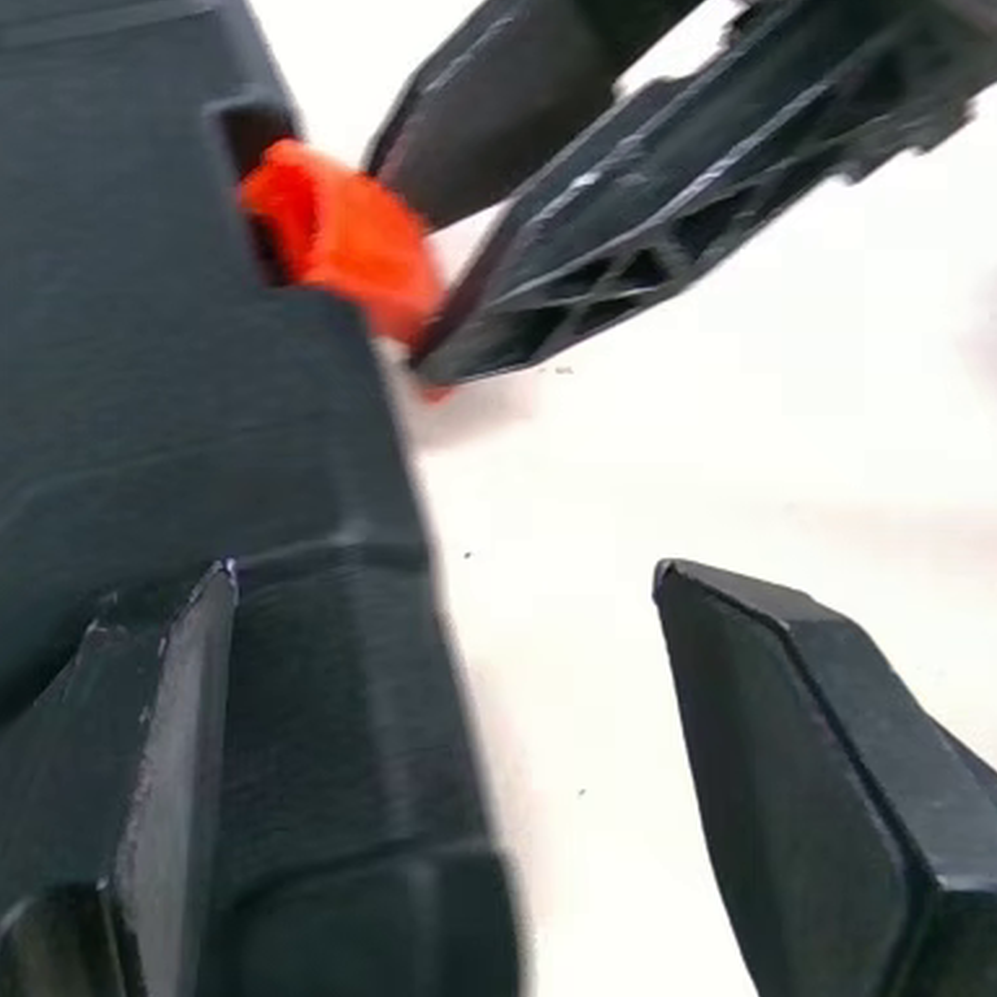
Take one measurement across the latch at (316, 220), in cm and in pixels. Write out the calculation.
Actual span ≈ 3.1 cm
Edge pixels: (245, 177), (443, 297)
Span in pixels = √((443 − 245)² + (297 − 177)²) = 232 px
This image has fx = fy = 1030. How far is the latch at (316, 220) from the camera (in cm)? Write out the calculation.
Depth = focal length × actual span ÷ span in pixels = 1030 × 3.1 ÷ 232 = 13.8 cm
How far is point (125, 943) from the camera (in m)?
0.063
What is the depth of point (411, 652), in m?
0.101
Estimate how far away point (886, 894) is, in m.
0.063
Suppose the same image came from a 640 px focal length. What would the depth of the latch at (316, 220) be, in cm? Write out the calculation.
Depth = focal length × actual span ÷ span in pixels = 640 × 3.1 ÷ 232 = 8.6 cm
